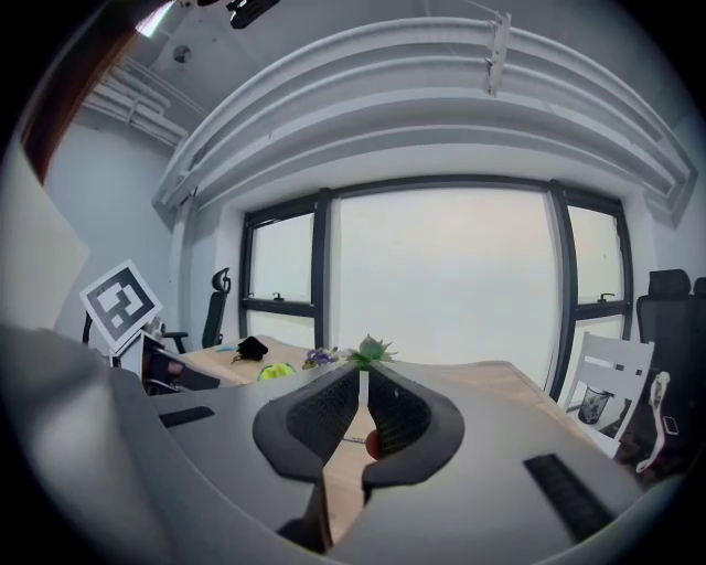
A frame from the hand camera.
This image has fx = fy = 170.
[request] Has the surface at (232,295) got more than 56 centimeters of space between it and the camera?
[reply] Yep.
